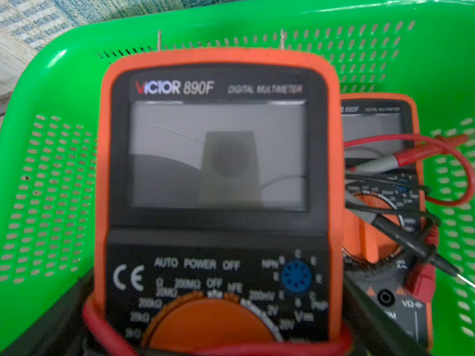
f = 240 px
- Wrist camera view: which way, up or down, to aim the gripper at the orange multimeter at (174, 256)?
(A) down
(B) up
- B
- up or down in the picture so the gripper points at the green basket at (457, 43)
(A) down
(B) up
- B
- How far ahead of the fingertips is the green basket, measured along the gripper's pointing direction?
(A) 9.9 cm
(B) 27.0 cm
(C) 44.6 cm
(D) 16.4 cm
- A
